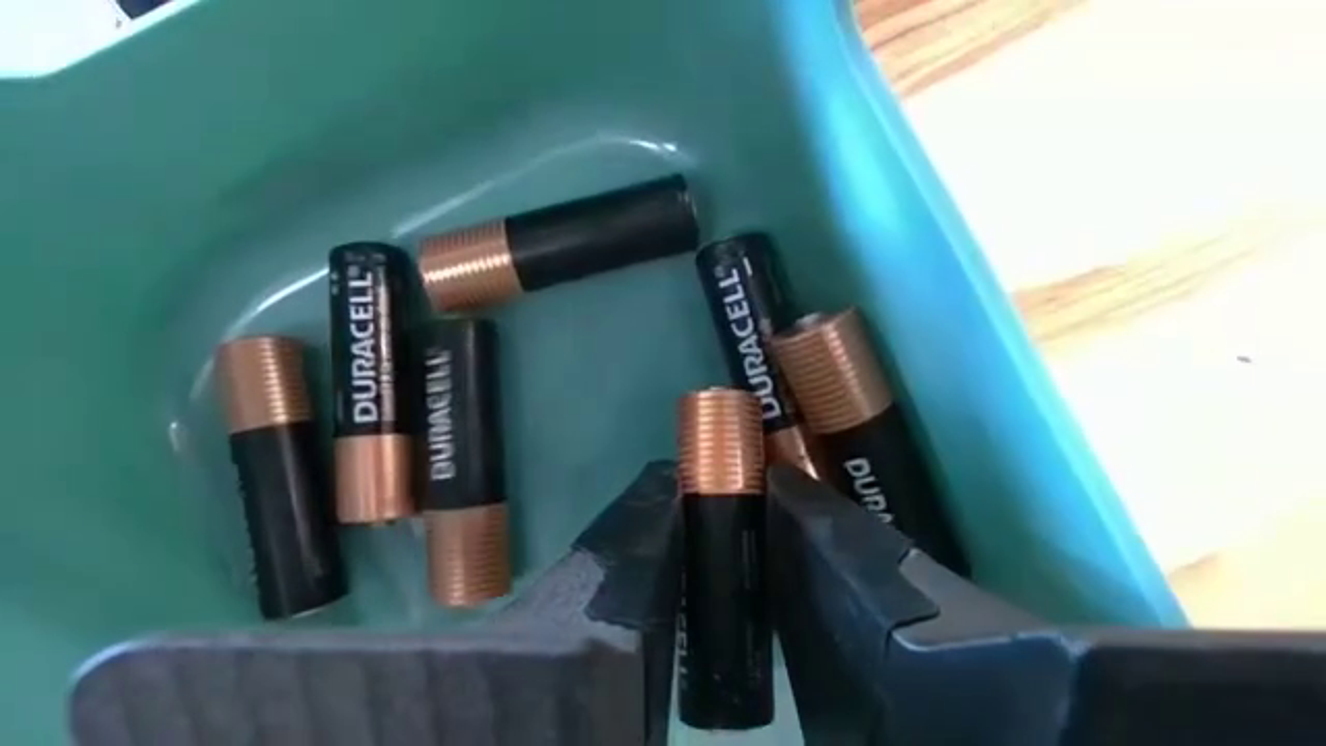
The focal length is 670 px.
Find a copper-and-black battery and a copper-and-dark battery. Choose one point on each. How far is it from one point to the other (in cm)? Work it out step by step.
Copper-and-black battery: pixel (877, 467), depth: about 10.5 cm
Copper-and-dark battery: pixel (260, 361), depth: about 11.4 cm
Gap in the image plane: about 10.4 cm
Depth gap = 11.4 - 10.5 = 0.9 cm
Distance = sqrt(gap in the image plane^2 + depth gap^2) = sqrt(10.4^2 + 0.9^2) = 10.4 cm
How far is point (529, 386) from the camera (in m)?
0.122
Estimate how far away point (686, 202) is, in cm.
11.1
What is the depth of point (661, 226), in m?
0.111
